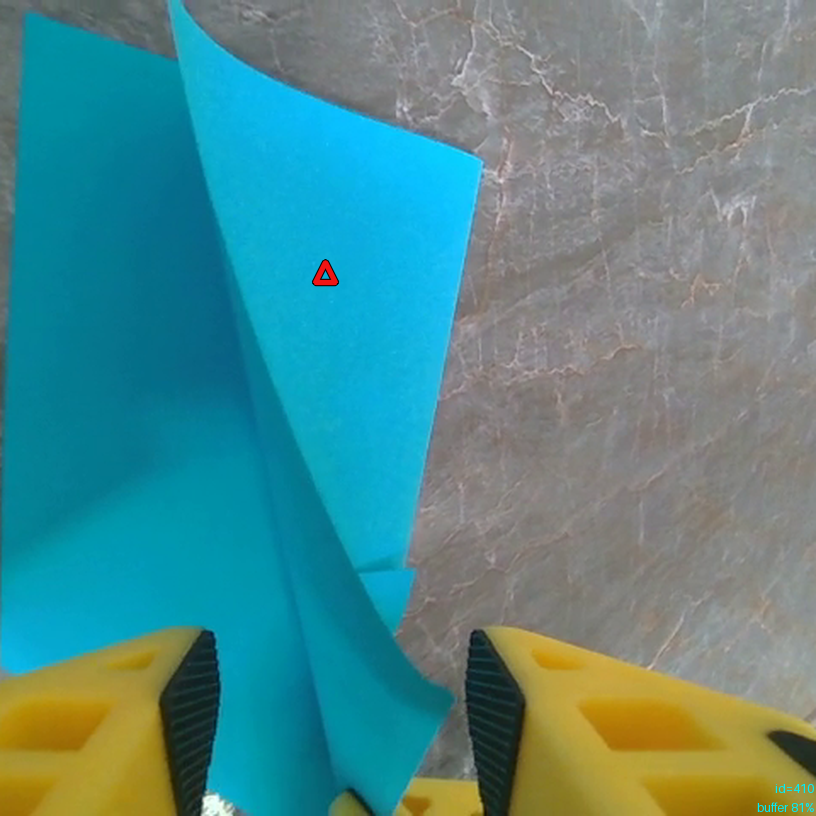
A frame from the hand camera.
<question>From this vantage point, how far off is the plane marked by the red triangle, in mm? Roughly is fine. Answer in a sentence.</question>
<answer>The plane marked by the red triangle appears at a camera distance of 131 millimetres.</answer>
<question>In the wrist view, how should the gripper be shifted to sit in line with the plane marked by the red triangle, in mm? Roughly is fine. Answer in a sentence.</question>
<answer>Pointing the fingers straight at the plane marked by the red triangle calls for a shift of 4 millimetres left and 39 millimetres up.</answer>
